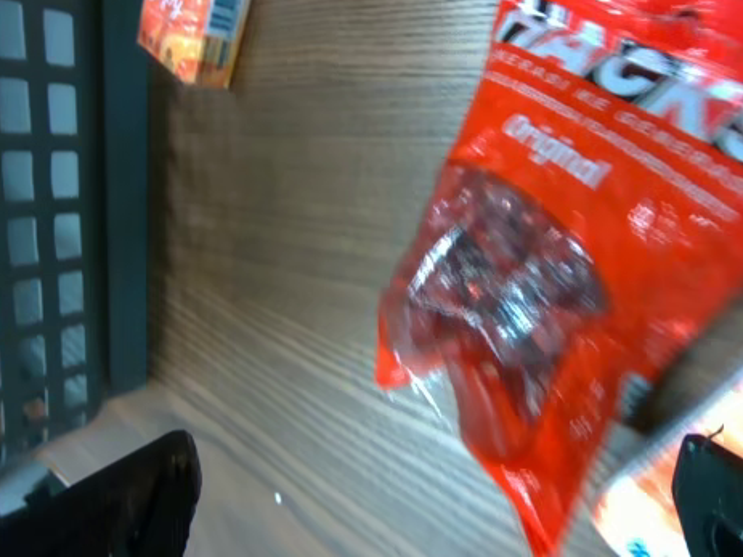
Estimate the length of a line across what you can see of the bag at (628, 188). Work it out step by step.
Actual size ≈ 9.2 cm
Endpoints: (488, 61), (738, 289)
Size in the image = √((738 - 488)² + (289 - 61)²) = 338 px
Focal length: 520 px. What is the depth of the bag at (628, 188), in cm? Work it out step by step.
Distance from the camera = focal length × actual size / size in the image = 520 × 9.2 / 338 = 14.2 cm
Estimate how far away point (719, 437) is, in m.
0.130
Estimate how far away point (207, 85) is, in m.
0.264
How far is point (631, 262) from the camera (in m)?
0.131
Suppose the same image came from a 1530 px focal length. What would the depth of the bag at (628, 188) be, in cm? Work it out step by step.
Distance from the camera = focal length × actual size / size in the image = 1530 × 9.2 / 338 = 41.6 cm
